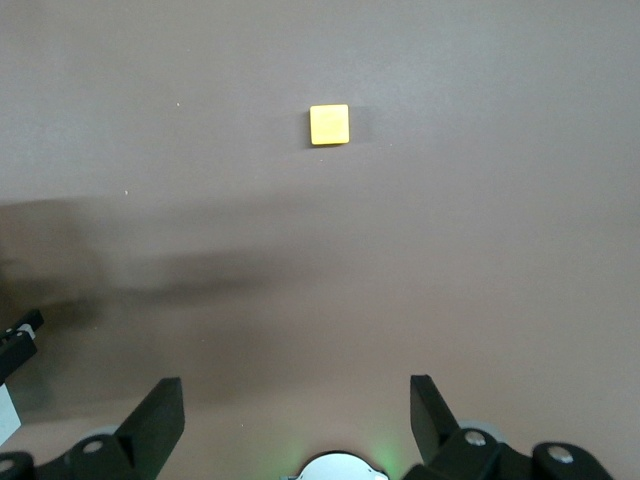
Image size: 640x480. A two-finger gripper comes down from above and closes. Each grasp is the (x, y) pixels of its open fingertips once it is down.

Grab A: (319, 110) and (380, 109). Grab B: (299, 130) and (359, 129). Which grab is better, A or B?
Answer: B

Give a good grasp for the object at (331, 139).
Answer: [[304, 125], [354, 125]]

